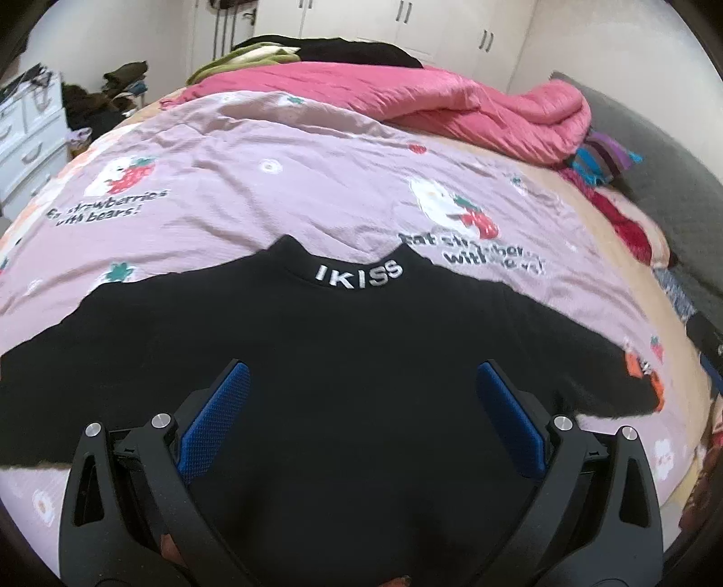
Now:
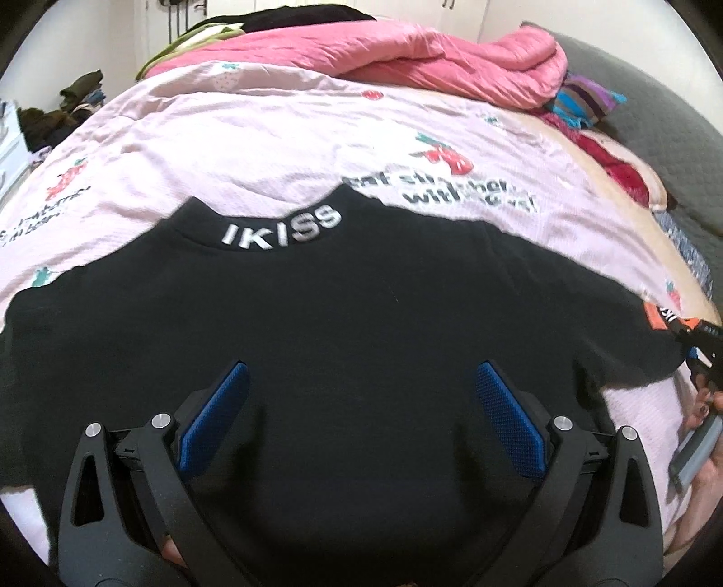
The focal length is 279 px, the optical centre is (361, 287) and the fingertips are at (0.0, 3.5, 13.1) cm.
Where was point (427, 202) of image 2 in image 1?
[461, 262]
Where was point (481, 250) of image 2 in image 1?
[498, 306]
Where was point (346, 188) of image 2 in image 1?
[406, 247]
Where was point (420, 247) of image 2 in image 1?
[456, 300]
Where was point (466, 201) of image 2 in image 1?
[490, 264]
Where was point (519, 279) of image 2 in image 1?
[522, 330]
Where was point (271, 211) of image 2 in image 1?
[346, 256]
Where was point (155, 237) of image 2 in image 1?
[257, 263]
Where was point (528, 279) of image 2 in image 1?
[529, 331]
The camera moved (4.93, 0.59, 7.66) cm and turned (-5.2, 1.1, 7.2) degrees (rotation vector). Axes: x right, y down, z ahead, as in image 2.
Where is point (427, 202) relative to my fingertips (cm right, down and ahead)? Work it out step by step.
In image 1: (461, 262)
Lens distortion: too large to triangulate
Depth by eye: about 25.6 cm
Right of the camera: about 6.4 cm
Down from the camera: about -8.3 cm
Offset = (right, down, depth) - fingertips = (6.4, -8.3, 25.6) - (0.0, 3.5, 13.1) = (6.4, -11.8, 12.5) cm
Between the fingers? no
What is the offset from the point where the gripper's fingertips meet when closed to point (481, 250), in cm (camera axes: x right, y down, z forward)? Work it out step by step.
In image 1: (498, 306)
Lens distortion: too large to triangulate
Depth by eye: about 20.5 cm
Right of the camera: about 9.5 cm
Down from the camera: about -2.9 cm
Offset = (right, down, depth) - fingertips = (9.5, -2.9, 20.5) - (0.0, 3.5, 13.1) = (9.5, -6.4, 7.4) cm
Between the fingers? no
